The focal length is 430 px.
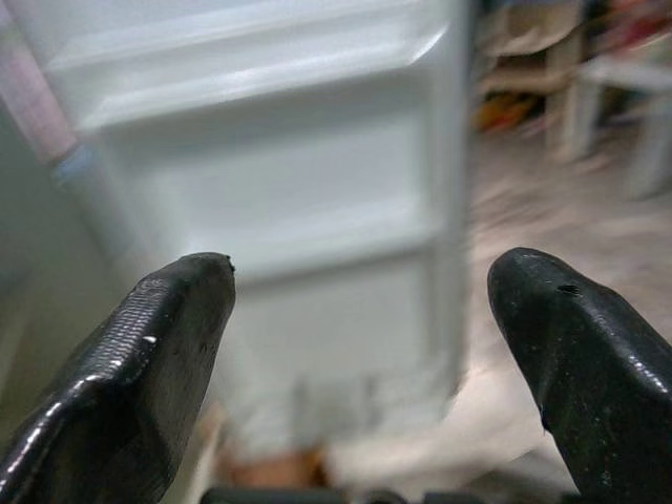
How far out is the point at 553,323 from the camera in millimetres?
77

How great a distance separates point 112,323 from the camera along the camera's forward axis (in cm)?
6.6

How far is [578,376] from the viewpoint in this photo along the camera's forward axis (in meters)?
0.071

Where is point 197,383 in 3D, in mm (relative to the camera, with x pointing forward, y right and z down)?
(79, -27, 25)

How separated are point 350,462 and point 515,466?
0.329 meters

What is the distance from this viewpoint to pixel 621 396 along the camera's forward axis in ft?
0.203

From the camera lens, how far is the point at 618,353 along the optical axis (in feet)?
0.207

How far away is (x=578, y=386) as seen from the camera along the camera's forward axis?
2.80 inches

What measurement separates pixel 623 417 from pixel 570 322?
0.016m

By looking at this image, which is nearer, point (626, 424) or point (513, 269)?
point (626, 424)

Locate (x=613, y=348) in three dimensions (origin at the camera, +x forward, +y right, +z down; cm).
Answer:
(6.4, 4.1, 1.5)

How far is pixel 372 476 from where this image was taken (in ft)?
2.821

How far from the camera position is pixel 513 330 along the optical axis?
9.1 centimetres

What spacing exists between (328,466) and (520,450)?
0.393 meters

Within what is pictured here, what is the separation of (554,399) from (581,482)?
0.044 ft

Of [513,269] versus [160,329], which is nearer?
[160,329]

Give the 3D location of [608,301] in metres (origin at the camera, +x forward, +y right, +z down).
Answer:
(0.071, 0.045, 0.009)

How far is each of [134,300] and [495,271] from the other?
0.080m

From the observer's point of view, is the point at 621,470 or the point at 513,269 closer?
the point at 621,470

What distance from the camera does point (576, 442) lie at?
72 millimetres
